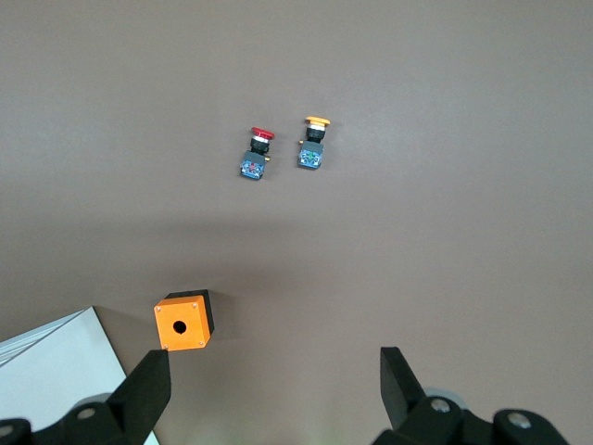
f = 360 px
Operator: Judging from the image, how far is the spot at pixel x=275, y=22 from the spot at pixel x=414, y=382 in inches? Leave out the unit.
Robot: 22.5
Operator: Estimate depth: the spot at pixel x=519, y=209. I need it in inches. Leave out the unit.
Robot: 23.3
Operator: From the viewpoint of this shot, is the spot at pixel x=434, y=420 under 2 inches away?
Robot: No
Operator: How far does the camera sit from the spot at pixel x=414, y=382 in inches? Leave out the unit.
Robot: 4.7
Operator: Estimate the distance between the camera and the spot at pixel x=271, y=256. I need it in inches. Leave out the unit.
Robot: 24.2
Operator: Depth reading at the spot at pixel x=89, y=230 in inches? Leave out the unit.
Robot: 24.1
